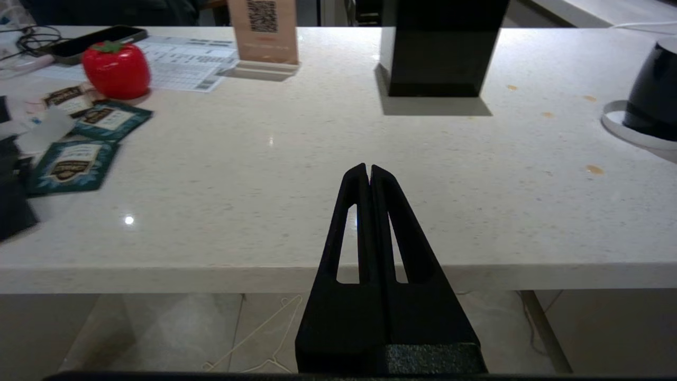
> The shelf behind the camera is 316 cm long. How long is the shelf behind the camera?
The shelf behind the camera is 316 cm long.
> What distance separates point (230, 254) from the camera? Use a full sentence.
As far as I can tell, point (230, 254) is 28.4 centimetres from the camera.
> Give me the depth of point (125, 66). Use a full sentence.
The distance between the lens and point (125, 66) is 44.5 centimetres.
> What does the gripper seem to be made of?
The gripper seems to be made of black plastic.
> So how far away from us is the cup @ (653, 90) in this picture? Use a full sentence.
Along the camera's viewing axis, the cup @ (653, 90) is 37.9 centimetres out.
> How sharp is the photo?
The photo is a little soft and grainy, but the main objects are easy to make out.
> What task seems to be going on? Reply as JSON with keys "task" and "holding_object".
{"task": "unclear; closed gripper positioned in front of a table with objects", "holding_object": false}
